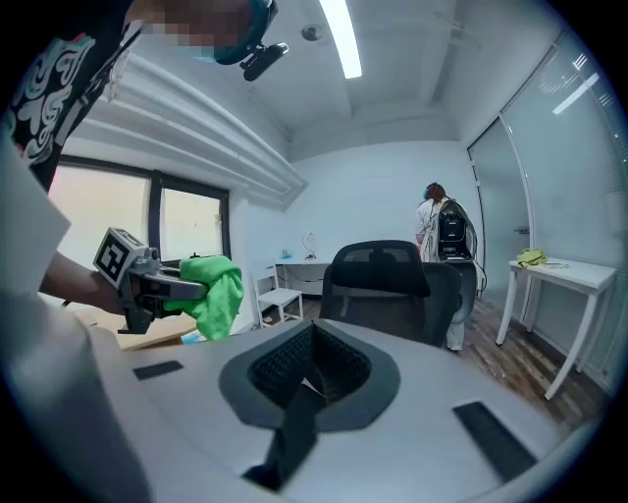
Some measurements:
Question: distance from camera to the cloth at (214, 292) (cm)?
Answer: 19.4

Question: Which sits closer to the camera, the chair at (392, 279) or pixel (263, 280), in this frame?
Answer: chair at (392, 279)

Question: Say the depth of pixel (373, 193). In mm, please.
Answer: 2262

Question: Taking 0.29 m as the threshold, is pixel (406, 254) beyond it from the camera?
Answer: Yes.

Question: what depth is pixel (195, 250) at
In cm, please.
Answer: 147.2

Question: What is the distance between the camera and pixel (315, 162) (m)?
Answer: 2.619

